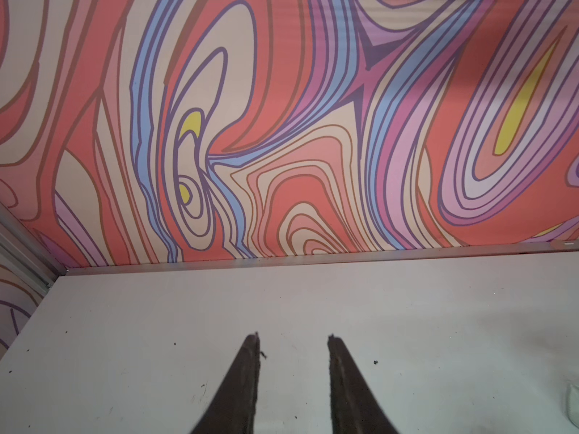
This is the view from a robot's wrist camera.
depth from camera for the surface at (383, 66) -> 28.4 centimetres
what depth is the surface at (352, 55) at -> 27.5 centimetres
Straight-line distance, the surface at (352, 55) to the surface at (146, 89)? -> 24.0 centimetres
